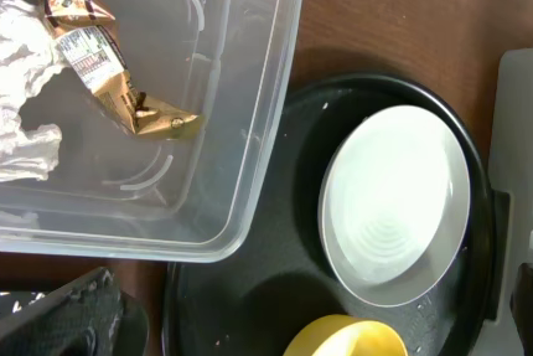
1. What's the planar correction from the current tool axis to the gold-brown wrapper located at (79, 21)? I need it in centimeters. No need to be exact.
13 left, 4 up
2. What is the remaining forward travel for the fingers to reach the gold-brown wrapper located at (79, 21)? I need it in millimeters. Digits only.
153
